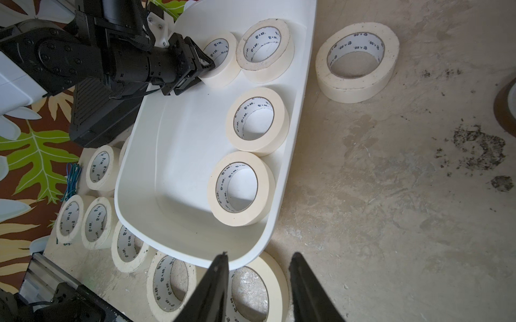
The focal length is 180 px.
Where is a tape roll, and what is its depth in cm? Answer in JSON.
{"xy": [369, 37], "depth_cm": 29.0}
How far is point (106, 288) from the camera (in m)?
0.411
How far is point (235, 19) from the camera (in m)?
0.411
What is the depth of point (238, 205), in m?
0.328
